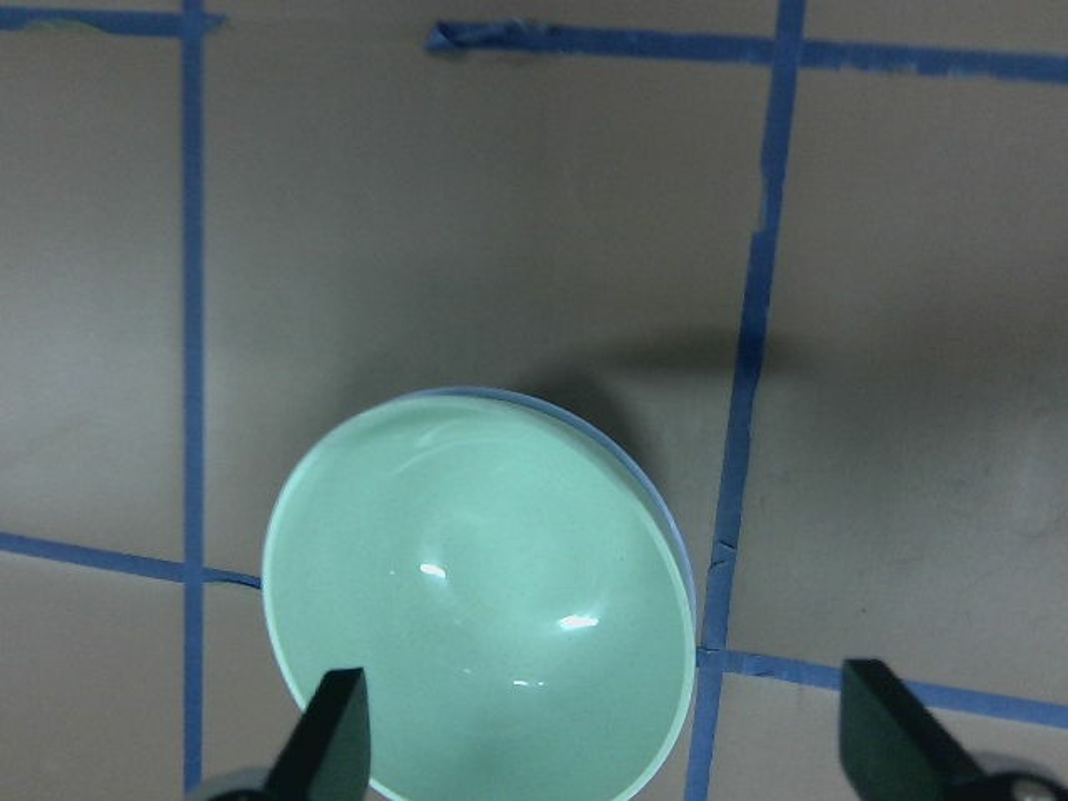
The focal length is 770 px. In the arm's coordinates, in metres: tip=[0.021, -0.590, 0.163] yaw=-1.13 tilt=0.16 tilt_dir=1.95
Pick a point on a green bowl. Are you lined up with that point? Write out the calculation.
Green bowl: at (473, 549)
Going straight down, the gripper lands at: (634, 499)
Gap right in the picture ≈ -0.067 m
Gap up in the picture ≈ -0.020 m
Picture right, in the arm's axes = (cos(yaw), sin(yaw)) = (cos(-1.13), sin(-1.13)) = (0.427, -0.904)
Picture up, in the arm's axes = (-sin(yaw), cos(yaw)) = (0.904, 0.427)
Move = gap right × picture right + gap up × picture up = -0.067 × (0.427, -0.904) + (-0.020) × (0.904, 0.427) = (-0.047, 0.052) m
Target = tip + move = (0.021, -0.590) + (-0.047, 0.052) = (-0.026, -0.538) m
Distance to move = √((-0.047)² + 0.052²) = 0.070 m
Lined up (within 0.02 m)? 0.070 ≥ 0.02, so no
